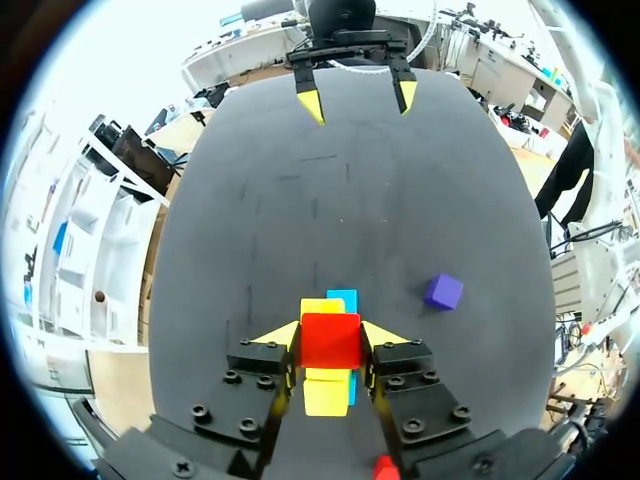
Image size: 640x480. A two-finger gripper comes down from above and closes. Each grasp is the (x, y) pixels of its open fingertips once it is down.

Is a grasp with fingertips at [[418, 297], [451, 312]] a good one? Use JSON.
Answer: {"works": true}

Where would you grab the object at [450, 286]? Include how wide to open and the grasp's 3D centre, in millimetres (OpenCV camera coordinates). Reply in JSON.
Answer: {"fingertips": [[420, 284], [457, 302]], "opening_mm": 54, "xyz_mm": [125, 56, 212]}

